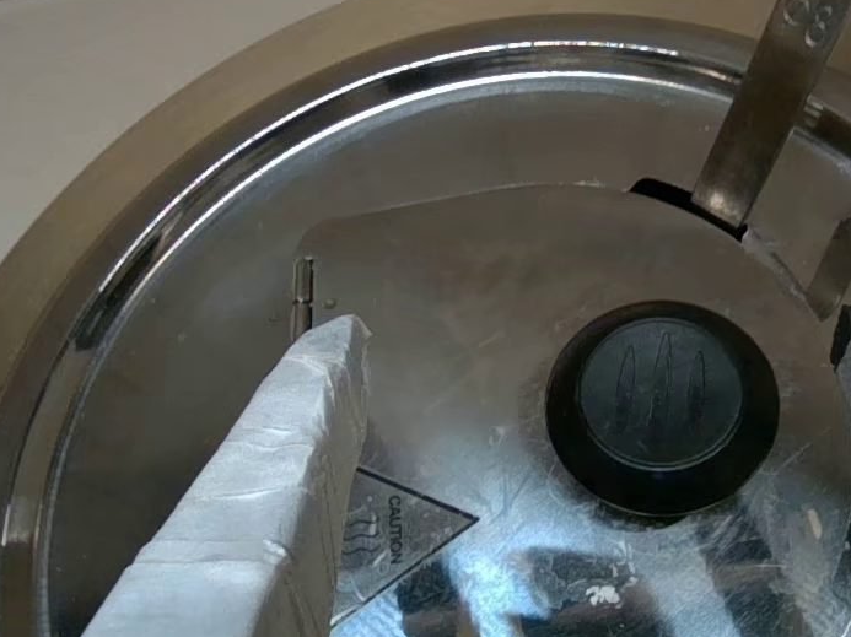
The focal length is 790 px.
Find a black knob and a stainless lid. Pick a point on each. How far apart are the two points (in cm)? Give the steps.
Black knob: pixel (661, 404), depth ≈ 14.8 cm
Stainless lid: pixel (489, 257), depth ≈ 17.3 cm
Offset in the image plane ≈ 4.6 cm
Depth offset = 17.3 - 14.8 = 2.5 cm
Straight-line distance = sqrt(offset in the image plane^2 + depth offset^2) = sqrt(4.6^2 + 2.5^2) = 5.2 cm
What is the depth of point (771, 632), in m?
0.138
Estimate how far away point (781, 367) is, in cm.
15.7
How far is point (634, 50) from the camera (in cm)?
19.6
